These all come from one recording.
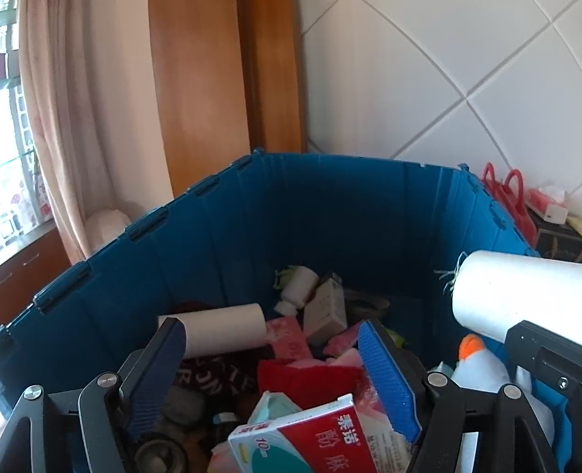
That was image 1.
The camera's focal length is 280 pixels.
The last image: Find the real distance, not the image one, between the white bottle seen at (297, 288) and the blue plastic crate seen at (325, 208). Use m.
0.163m.
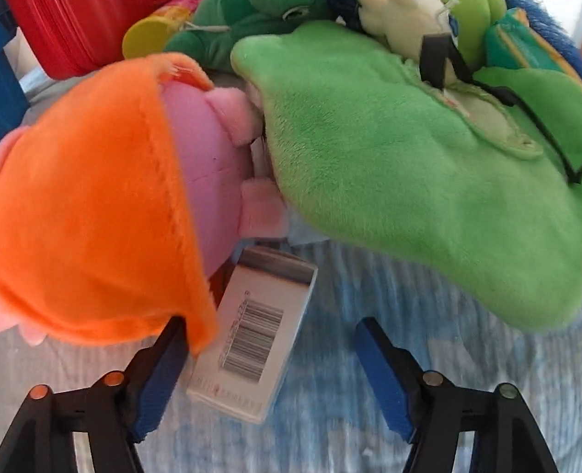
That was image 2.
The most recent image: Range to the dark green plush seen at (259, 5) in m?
0.124m.
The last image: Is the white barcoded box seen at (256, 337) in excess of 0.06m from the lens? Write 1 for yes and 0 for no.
1
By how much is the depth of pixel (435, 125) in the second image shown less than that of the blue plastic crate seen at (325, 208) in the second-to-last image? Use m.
0.469m.
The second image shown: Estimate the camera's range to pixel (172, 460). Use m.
0.092m.
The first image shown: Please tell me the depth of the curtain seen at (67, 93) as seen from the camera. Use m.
0.820m.
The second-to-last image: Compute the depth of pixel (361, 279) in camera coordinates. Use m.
0.581m.
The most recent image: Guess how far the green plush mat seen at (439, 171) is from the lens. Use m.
0.071m.
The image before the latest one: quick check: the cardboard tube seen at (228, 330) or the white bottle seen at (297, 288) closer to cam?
The cardboard tube.
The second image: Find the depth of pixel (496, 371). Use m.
0.106m.
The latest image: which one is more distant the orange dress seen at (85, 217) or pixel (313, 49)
Pixel (313, 49).
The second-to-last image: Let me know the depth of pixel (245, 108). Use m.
0.632m.
